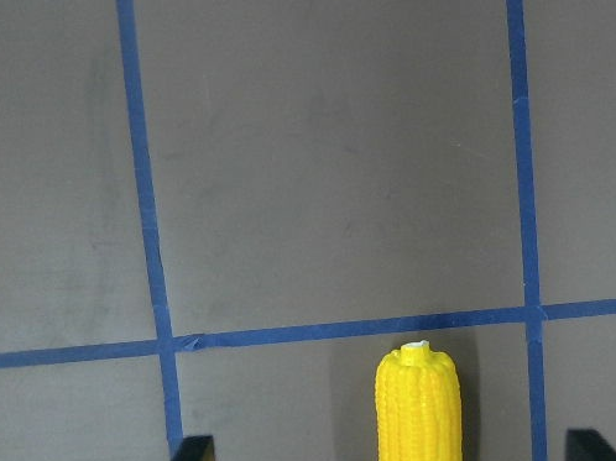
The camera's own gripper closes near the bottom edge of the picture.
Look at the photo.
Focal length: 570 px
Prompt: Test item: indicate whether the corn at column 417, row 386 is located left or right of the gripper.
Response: right

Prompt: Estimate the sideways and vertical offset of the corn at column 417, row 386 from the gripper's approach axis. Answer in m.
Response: right: 0.028 meters, down: 0.043 meters

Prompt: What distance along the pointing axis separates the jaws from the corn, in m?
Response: 0.164 meters

